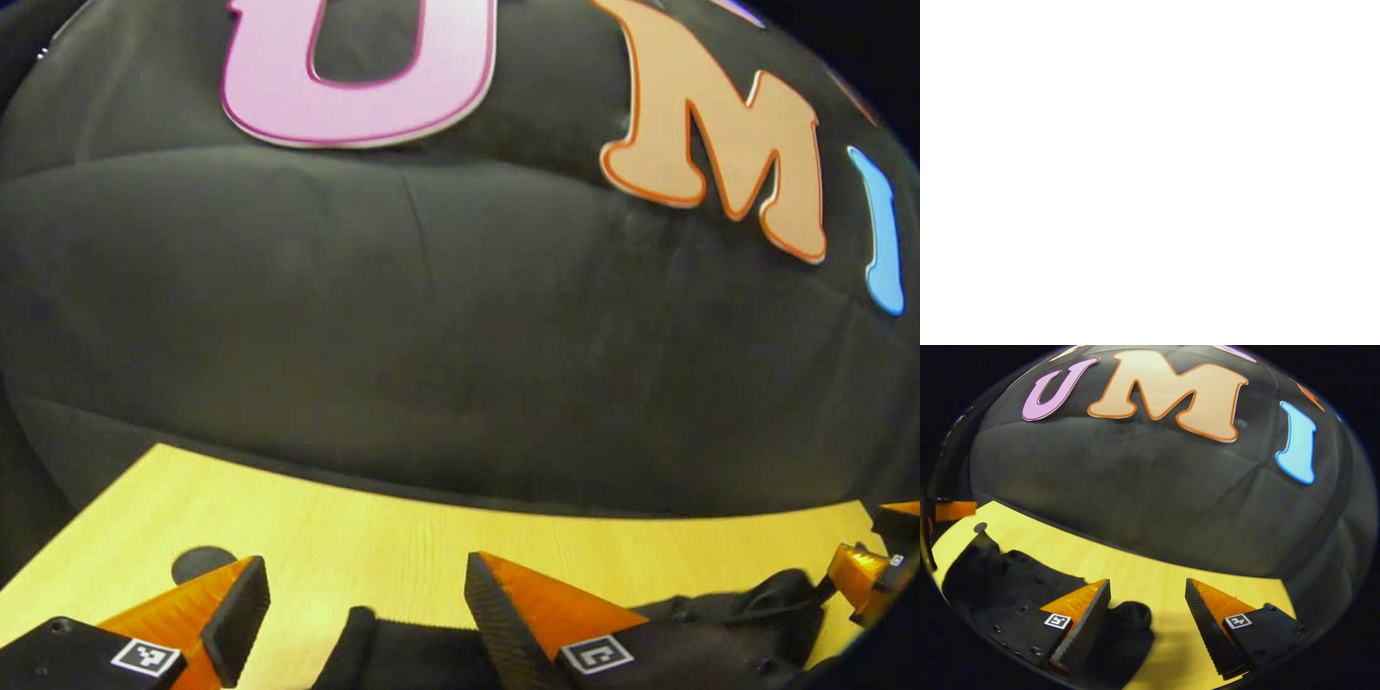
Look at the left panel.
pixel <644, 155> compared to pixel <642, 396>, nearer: pixel <644, 155>
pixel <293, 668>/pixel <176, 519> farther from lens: pixel <176, 519>
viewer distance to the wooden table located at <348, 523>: 25.2 centimetres
